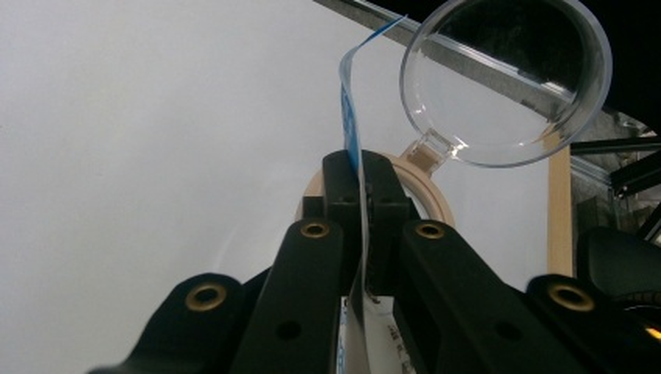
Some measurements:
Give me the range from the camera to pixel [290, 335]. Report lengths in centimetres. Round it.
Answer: 5 cm.
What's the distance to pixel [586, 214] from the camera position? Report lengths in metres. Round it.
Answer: 1.23 m.
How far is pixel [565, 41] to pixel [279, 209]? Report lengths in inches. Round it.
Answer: 8 in.
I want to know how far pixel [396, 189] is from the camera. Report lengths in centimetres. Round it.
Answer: 10 cm.
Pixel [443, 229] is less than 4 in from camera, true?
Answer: Yes.
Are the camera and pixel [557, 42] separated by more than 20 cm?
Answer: No.
